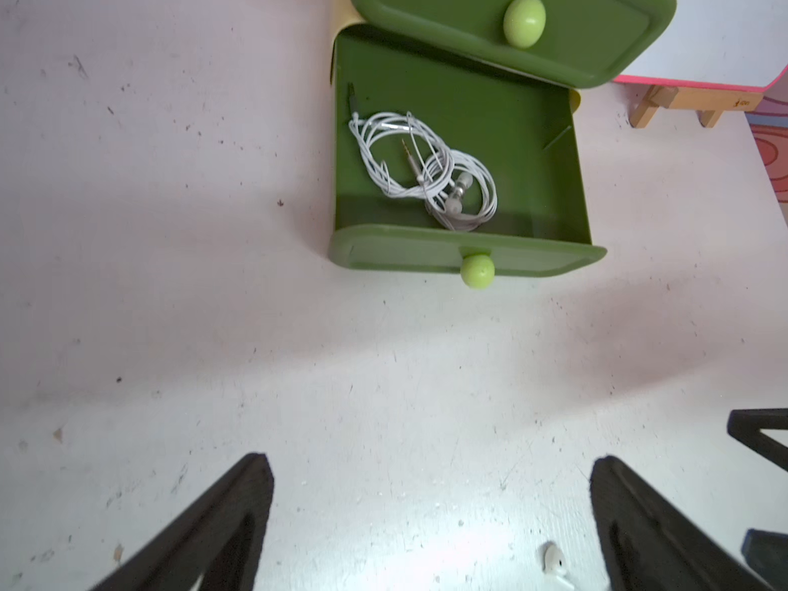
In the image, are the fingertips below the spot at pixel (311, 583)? no
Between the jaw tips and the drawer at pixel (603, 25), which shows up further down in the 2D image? the jaw tips
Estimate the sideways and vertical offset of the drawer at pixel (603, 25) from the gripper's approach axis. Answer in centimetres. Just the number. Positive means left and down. [-10.2, -12.8]
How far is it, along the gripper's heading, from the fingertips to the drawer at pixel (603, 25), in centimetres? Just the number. 19.2
